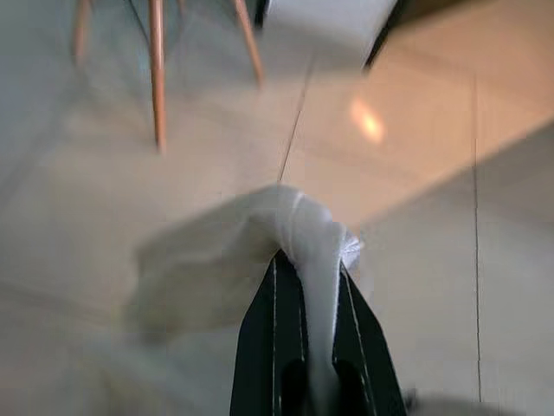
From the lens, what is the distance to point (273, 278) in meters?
0.078

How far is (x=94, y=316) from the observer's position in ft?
2.581

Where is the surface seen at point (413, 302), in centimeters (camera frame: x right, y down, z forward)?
(32.2, 22.9, 85.1)

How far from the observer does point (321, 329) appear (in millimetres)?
73

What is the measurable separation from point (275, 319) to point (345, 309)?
0.047 feet

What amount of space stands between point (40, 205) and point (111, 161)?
0.186 m

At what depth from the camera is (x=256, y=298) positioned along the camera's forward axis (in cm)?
7.6

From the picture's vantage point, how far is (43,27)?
3.063 feet

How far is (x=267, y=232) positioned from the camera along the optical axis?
3.75 inches

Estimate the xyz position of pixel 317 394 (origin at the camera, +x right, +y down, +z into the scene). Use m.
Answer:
(0.007, 0.034, 0.064)

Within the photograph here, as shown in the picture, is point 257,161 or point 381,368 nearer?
point 381,368

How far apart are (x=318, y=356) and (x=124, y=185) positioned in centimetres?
86.6

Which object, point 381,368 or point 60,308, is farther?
point 60,308

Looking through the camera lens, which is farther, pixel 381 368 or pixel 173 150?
pixel 173 150

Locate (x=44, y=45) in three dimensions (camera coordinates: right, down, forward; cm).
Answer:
(-61.2, -41.9, 91.6)

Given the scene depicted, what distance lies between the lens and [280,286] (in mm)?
78

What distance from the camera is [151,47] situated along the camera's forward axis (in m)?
0.731

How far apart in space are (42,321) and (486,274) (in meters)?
1.092

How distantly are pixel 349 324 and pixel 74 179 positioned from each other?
0.917 metres

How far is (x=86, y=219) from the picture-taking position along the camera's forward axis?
0.820 meters
